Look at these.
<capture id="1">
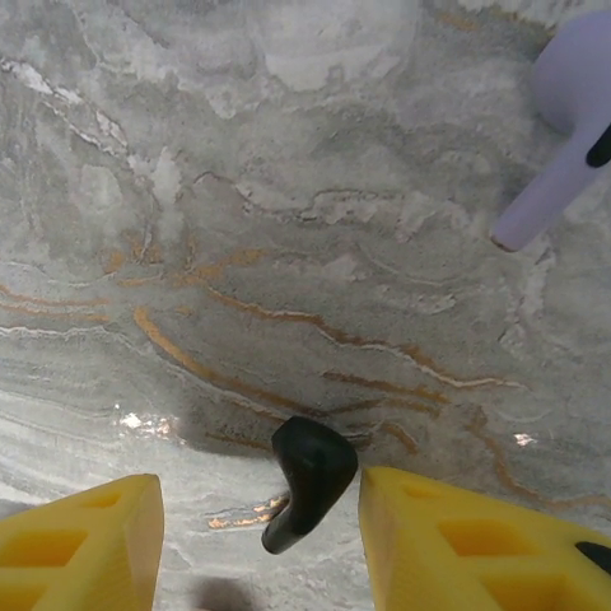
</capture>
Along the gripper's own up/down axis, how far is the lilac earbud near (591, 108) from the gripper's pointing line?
up 6.8 cm
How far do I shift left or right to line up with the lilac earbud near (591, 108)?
right 4.3 cm
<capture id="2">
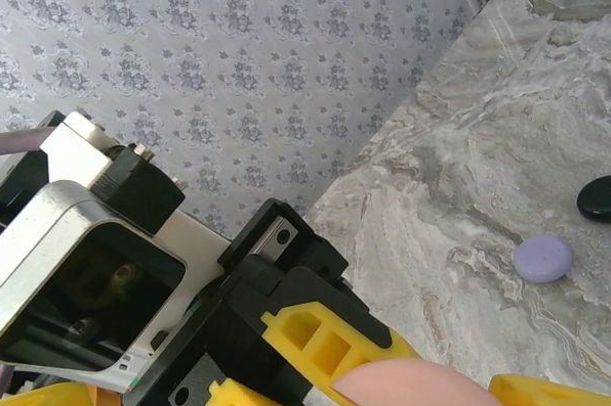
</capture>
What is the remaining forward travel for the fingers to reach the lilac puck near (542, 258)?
27.1 cm
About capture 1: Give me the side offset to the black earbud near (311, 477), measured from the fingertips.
right 0.9 cm
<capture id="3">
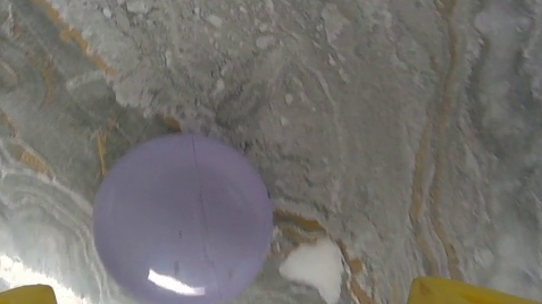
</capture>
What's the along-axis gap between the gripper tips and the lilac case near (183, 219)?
2.5 cm
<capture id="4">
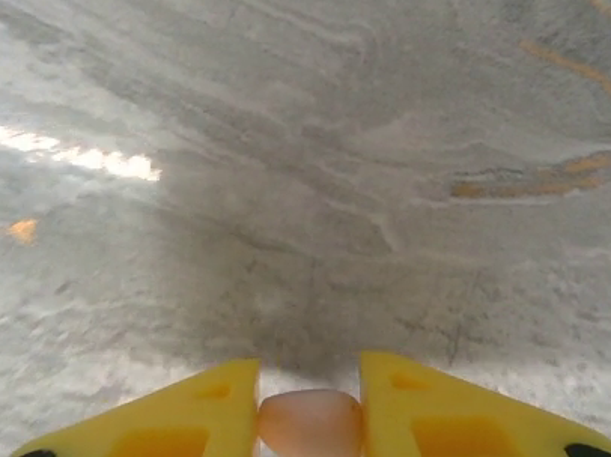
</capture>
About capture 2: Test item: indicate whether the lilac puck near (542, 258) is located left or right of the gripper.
right
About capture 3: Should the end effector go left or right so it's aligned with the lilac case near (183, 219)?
left
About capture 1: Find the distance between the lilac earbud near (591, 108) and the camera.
6.5 cm
